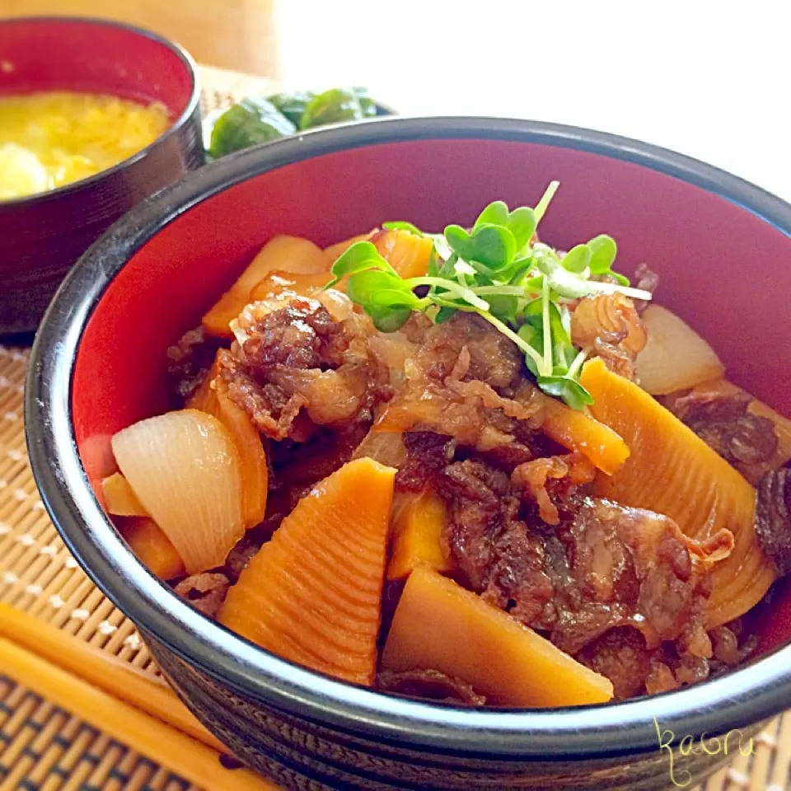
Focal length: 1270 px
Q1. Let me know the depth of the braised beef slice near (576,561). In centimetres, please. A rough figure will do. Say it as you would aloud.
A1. twenty-three centimetres

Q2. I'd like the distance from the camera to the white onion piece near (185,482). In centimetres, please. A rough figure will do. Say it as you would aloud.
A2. twenty-four centimetres

